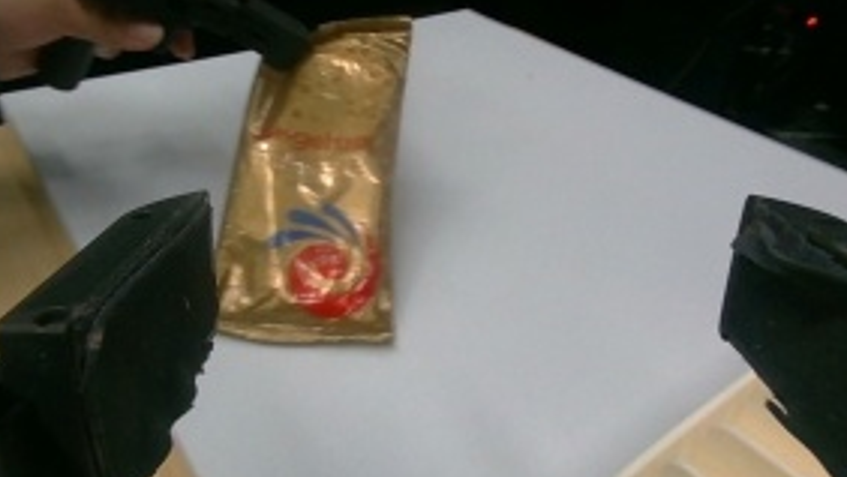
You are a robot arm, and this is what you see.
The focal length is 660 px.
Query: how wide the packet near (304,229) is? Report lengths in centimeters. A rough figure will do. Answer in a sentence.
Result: Measured across, the packet near (304,229) comes to 9 cm.
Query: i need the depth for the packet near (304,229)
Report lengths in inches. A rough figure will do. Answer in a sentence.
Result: Looking through the camera, the packet near (304,229) is about 13 in away.
